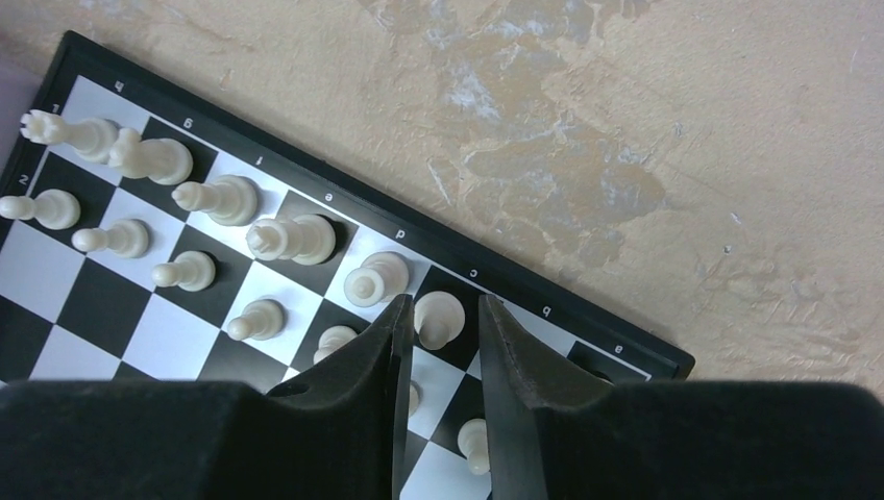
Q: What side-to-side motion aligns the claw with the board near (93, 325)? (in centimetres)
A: 14 centimetres to the left
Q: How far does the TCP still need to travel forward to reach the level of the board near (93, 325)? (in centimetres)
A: about 1 centimetre
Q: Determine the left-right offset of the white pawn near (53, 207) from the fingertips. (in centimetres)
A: 15 centimetres to the left
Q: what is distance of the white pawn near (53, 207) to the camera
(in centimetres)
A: about 17 centimetres
